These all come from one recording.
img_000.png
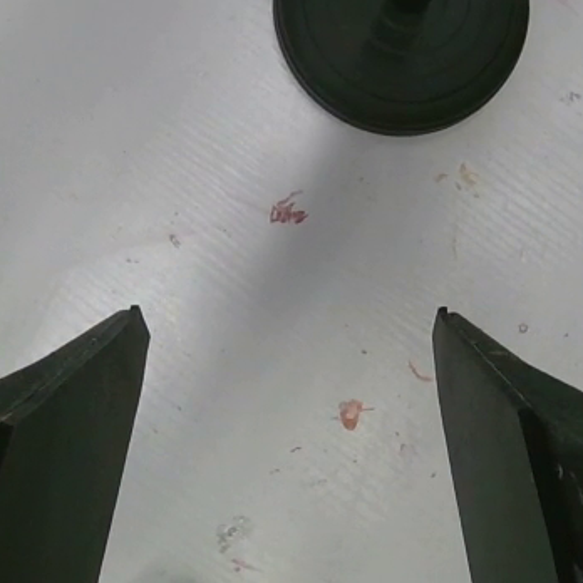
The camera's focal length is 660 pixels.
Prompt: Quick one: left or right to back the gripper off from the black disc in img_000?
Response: left

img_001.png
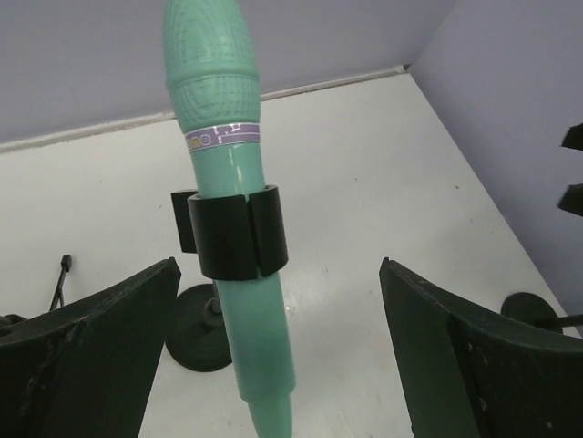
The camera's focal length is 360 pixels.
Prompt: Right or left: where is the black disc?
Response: left

